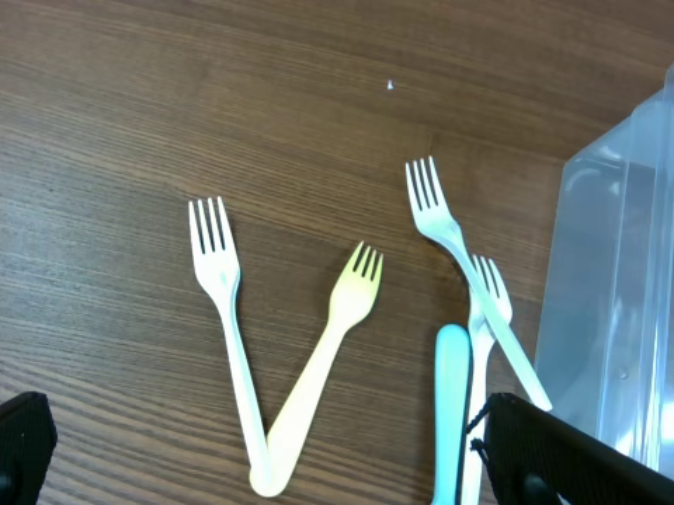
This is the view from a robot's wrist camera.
jaw tips to the white plastic fork at (434, 222) forward along the approach axis - 20.8 centimetres.
jaw tip to the plain white fork at (216, 264) distance - 18.4 centimetres.
side offset from the gripper to the white plastic fork at (434, 222) - 10.8 centimetres to the right.
